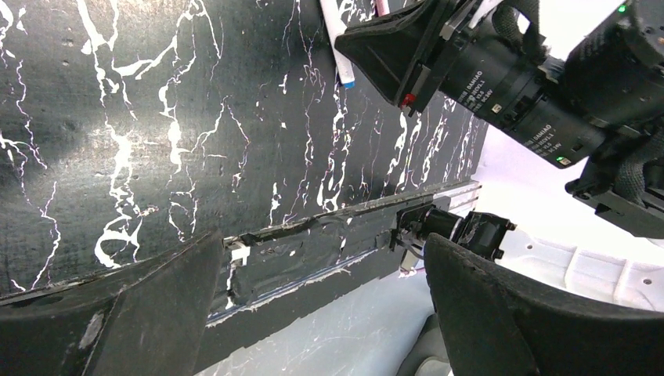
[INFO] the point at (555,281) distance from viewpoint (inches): 17.1
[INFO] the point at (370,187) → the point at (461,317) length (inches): 13.2
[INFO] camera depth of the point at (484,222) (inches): 20.0
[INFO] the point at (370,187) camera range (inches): 17.3
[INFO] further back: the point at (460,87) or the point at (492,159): point at (492,159)
